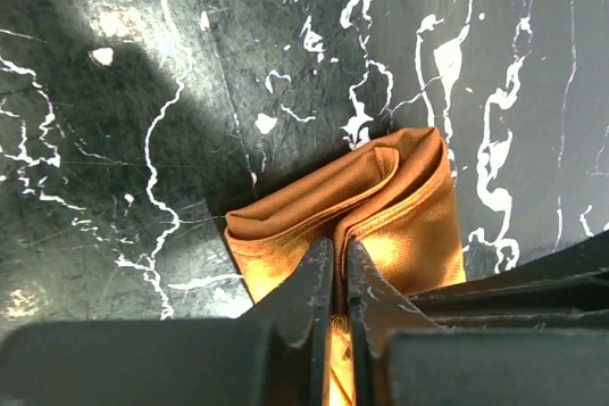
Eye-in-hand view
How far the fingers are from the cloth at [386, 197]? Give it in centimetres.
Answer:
2.4 cm
